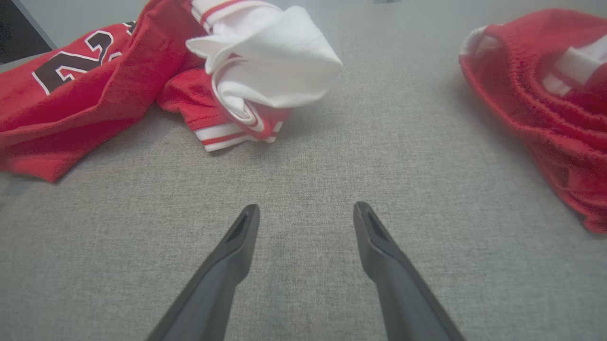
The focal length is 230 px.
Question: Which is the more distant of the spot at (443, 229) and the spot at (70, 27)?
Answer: the spot at (70, 27)

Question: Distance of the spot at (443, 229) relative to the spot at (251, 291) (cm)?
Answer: 10.0 centimeters

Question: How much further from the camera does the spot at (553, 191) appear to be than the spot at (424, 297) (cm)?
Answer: 6.1 centimeters

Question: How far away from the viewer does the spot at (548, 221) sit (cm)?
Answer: 11.4 centimeters

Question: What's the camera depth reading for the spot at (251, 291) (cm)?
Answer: 11.2 centimeters

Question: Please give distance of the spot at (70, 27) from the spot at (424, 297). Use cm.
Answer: 98.6 centimeters

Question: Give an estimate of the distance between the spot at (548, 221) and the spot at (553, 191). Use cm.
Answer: 2.1 centimeters

